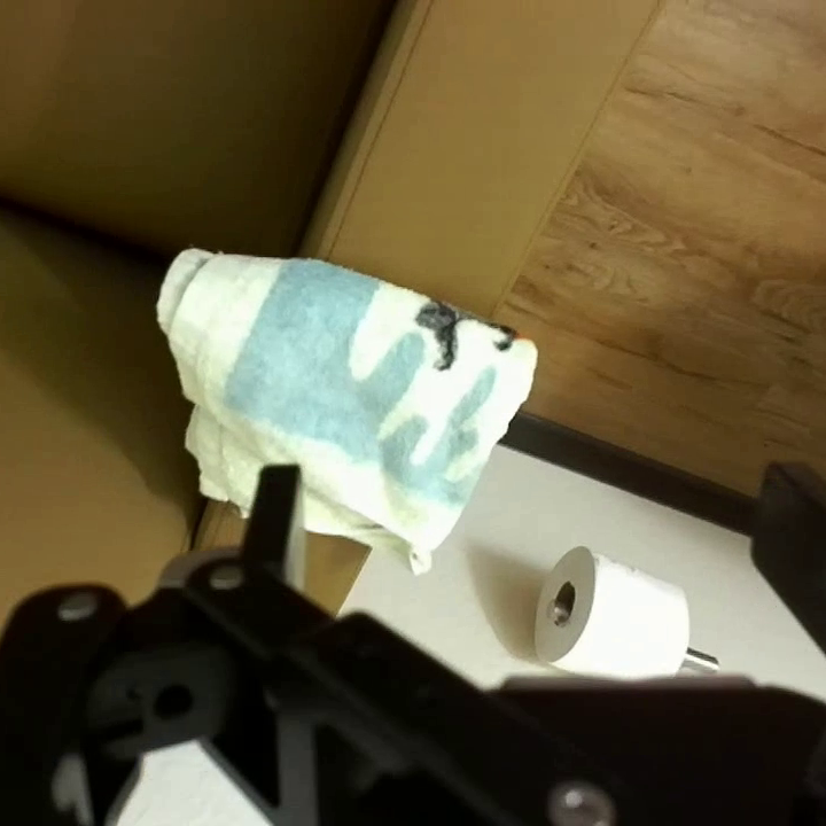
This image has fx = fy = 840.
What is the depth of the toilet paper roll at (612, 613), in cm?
87.3
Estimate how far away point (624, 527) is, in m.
1.231
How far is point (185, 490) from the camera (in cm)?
52.2
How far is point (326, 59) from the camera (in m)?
0.583
